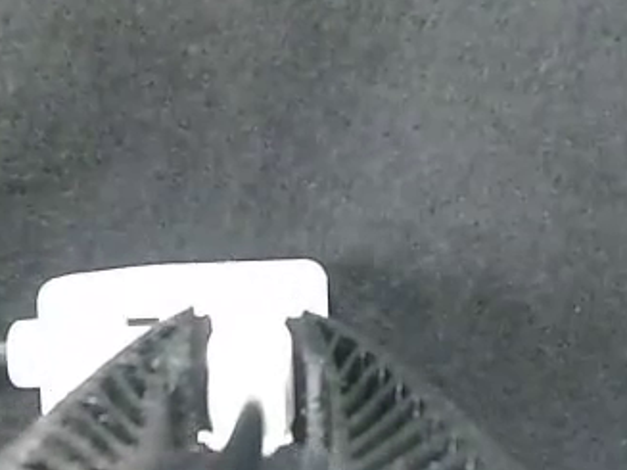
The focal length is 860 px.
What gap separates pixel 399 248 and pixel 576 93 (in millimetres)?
42

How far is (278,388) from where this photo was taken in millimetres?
126

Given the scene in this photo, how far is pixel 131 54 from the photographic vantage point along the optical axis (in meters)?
0.16

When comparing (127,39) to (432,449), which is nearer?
(432,449)

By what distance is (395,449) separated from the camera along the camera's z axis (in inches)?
3.97

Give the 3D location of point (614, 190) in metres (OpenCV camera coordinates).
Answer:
(0.054, -0.008, 0.152)

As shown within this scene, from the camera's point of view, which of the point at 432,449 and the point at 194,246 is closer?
the point at 432,449

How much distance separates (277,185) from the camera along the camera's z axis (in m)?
0.16

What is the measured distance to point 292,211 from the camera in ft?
0.51

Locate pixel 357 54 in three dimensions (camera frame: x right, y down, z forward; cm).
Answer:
(0.8, -3.3, 15.6)

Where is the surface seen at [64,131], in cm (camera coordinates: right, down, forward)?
(-4.5, -1.9, 15.8)

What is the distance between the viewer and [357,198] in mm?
156

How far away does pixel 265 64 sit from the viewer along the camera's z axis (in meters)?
0.16

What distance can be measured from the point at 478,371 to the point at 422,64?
56 millimetres

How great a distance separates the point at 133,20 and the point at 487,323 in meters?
0.08

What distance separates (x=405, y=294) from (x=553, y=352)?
2.8 centimetres

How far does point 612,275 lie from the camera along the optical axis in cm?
15.2

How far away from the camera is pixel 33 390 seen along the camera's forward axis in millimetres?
159

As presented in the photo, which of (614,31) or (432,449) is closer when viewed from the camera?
(432,449)

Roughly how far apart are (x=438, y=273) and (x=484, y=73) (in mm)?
37

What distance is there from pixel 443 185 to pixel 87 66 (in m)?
0.07
